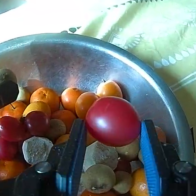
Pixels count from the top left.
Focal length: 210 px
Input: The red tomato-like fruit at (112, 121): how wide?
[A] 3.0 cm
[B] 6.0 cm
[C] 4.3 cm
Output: A
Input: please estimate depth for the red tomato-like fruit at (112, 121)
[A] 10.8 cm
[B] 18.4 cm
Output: A
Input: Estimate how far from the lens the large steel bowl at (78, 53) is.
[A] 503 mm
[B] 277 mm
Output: B
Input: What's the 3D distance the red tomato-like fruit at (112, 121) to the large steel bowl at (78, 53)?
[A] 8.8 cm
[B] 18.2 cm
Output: B
